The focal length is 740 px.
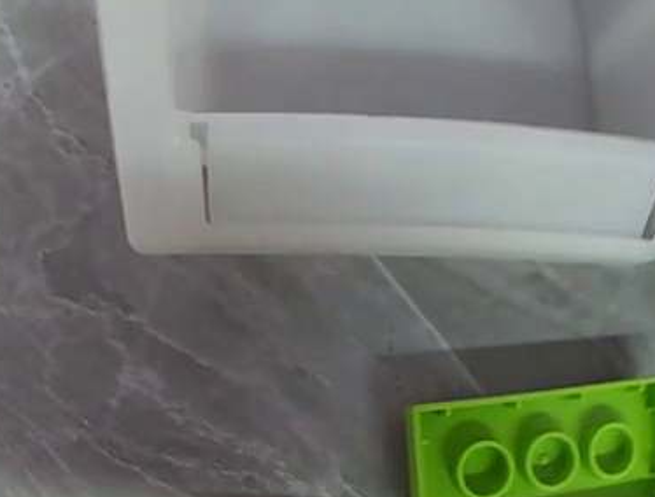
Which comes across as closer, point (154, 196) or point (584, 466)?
point (154, 196)

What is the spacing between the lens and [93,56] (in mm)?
171

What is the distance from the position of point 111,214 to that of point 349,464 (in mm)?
79

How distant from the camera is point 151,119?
0.388 feet

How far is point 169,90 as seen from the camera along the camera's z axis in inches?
4.55

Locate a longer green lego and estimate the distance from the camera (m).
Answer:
(543, 461), 0.156 m

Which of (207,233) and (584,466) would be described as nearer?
(207,233)

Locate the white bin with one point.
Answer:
(401, 179)

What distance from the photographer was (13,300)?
158mm

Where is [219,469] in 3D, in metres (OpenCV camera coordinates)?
(-0.024, 0.049, 0.156)

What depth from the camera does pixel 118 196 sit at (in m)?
0.17

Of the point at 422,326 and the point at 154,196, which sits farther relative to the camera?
the point at 422,326

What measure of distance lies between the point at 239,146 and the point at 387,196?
0.03 m

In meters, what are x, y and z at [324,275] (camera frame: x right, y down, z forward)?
(-0.001, 0.006, 0.167)

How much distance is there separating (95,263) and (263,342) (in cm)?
4.3

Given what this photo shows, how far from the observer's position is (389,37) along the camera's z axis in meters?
0.18

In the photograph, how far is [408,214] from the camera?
0.14 meters

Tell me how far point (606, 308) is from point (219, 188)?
4.01 inches

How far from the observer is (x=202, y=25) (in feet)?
0.55
